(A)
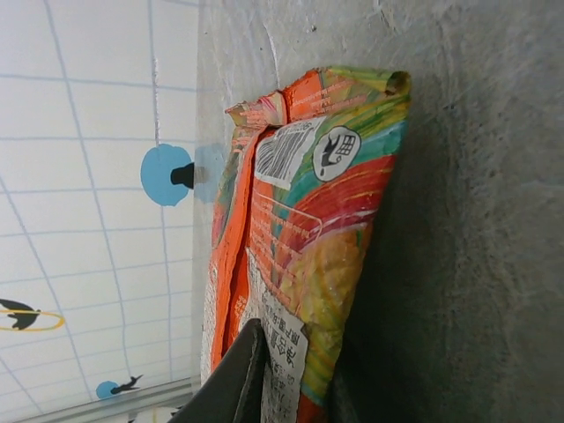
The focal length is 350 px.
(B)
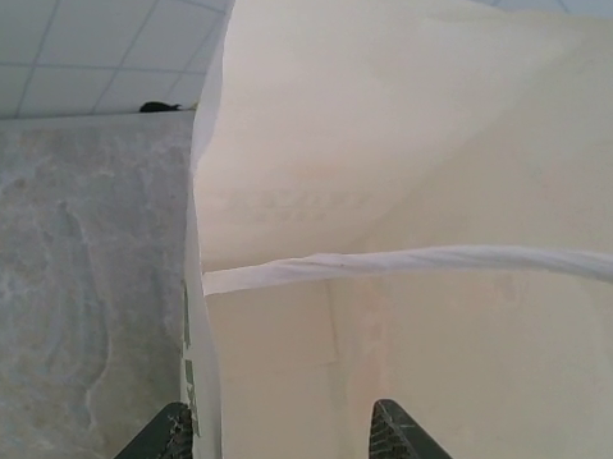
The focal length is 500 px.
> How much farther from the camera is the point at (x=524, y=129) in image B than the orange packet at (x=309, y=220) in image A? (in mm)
163 mm.
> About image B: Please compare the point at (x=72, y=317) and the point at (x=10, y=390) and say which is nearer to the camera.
The point at (x=10, y=390).
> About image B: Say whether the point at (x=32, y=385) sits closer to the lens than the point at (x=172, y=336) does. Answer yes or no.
Yes.
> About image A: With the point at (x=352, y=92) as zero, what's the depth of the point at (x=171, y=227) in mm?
About 390 mm.
